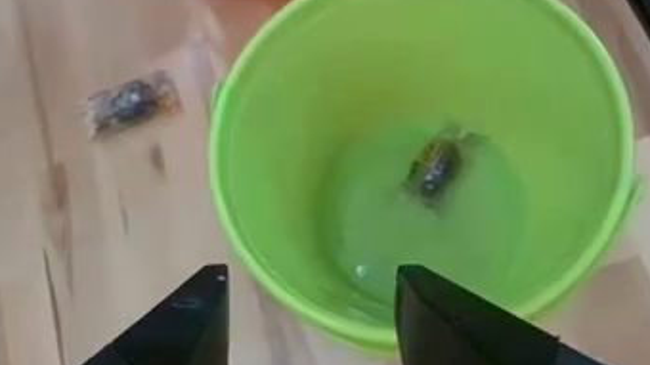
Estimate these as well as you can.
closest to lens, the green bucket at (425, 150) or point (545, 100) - point (545, 100)
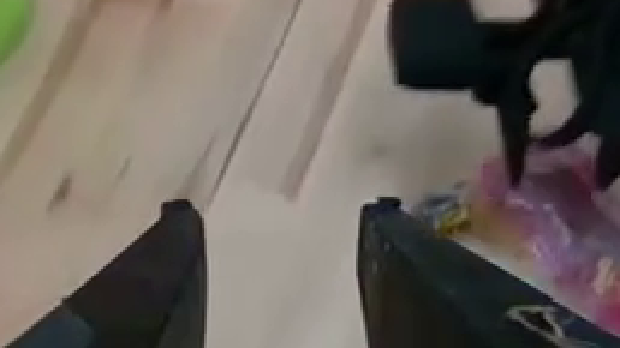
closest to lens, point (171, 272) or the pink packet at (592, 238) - point (171, 272)
